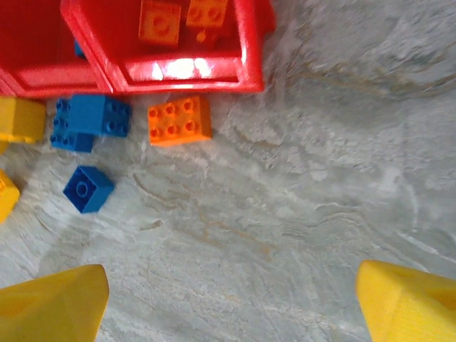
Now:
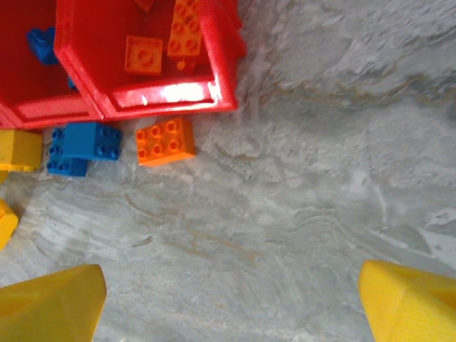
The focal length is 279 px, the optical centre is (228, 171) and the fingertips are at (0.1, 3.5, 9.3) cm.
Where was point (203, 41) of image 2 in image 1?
[230, 10]
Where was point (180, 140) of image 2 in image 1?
[197, 121]
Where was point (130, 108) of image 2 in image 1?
[143, 82]
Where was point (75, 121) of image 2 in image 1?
[82, 93]
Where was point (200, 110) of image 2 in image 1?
[222, 89]
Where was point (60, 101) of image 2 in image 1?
[66, 69]
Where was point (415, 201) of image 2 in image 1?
[452, 205]
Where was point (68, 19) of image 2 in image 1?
out of view
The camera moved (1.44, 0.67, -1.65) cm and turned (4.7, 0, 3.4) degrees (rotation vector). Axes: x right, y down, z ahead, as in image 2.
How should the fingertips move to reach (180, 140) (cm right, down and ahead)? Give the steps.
Same point in image 1: (197, 121)
Lens distortion: small
With the camera's turn undone = (197, 121) rotated by (-4.7, 0, -3.4) degrees = (195, 146)
Shift in x = 195 − 180 = 15 px
Pixels from centre = 195 − 228 = -33 px
Depth = (focal length × move right − pixels from centre × move ahead) / shift = (279 × 1.44 − (-33) × (-1.65)) / 15 = (401.76 − 54.45) / 15 = 347.31 / 15 = 23.2 cm
Right of the camera = (x − centre x) × depth / focal length = (180 − 228) × 23.2 / 279 = -4.0 cm
Down from the camera = (y − centre y) × depth / focal length = (140 − 171) × 23.2 / 279 = -2.6 cm
From the fingertips = (right, down, depth) − fingertips = (-4.0, -2.6, 23.2) − (0.1, 3.5, 9.3) = (-4.1, -6.1, 13.9) cm
Between the fingers? no
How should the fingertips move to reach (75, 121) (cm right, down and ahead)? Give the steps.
Same point in image 1: (82, 93)
Lens distortion: small
With the camera's turn undone = (82, 93) rotated by (-4.7, 0, -3.4) degrees = (81, 126)
Shift in x = 81 − 75 = 6 px, too small to triangulate
Depth ≈ 26.1 cm
Right of the camera ≈ -14.5 cm
Down from the camera ≈ -4.7 cm
From the fingertips = (right, down, depth) − fingertips = (-14.5, -4.7, 26.1) − (0.1, 3.5, 9.3) = (-14.6, -8.2, 16.8) cm
Between the fingers? no
